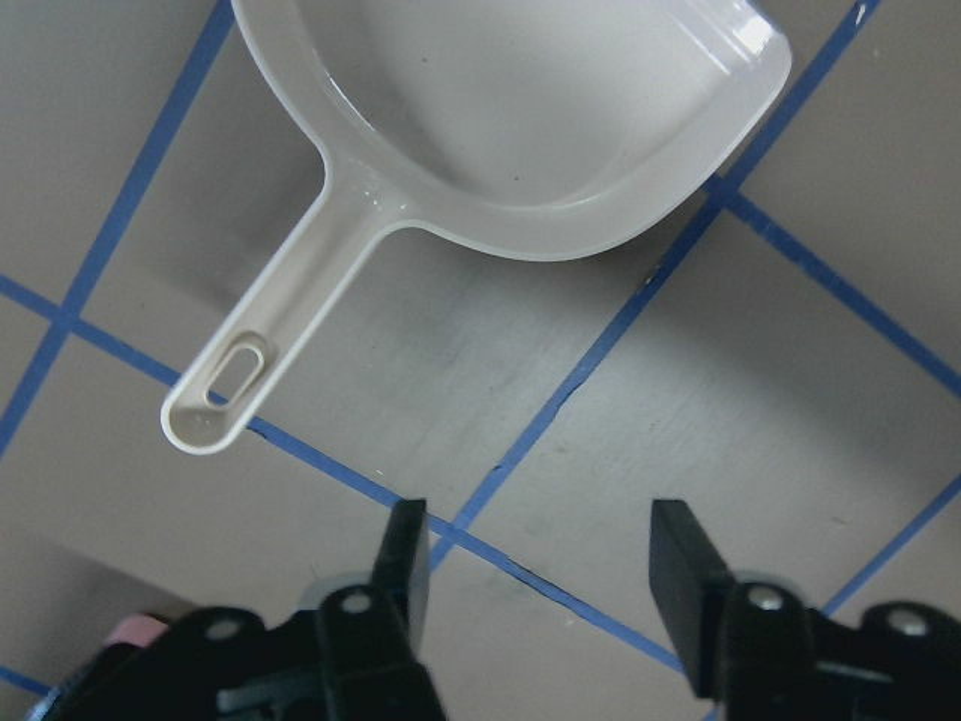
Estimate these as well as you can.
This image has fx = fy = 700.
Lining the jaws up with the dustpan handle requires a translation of 0.10 metres to the left and 0.04 metres up.
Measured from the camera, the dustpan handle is 0.30 metres away.
